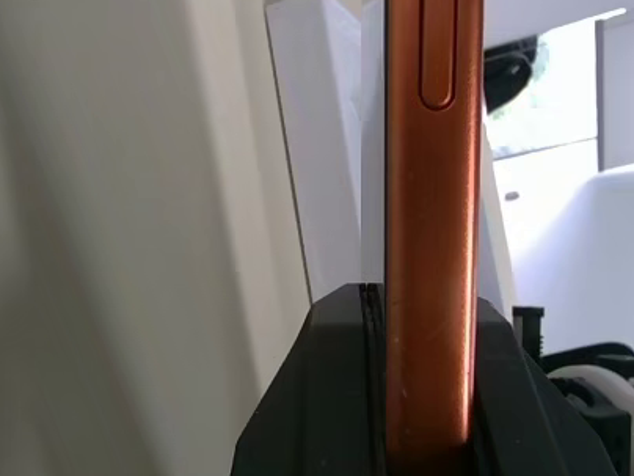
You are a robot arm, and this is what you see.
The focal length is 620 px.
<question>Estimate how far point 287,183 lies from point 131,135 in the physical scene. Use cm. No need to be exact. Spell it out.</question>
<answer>eight centimetres</answer>
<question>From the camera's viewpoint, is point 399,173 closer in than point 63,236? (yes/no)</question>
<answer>yes</answer>
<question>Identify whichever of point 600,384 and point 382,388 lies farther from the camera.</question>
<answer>point 600,384</answer>
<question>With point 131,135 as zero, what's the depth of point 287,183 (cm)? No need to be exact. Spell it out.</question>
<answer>seven centimetres</answer>
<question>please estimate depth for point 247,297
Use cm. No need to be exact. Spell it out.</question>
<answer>seventeen centimetres</answer>
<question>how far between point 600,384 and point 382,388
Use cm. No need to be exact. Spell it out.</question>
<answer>twenty-four centimetres</answer>
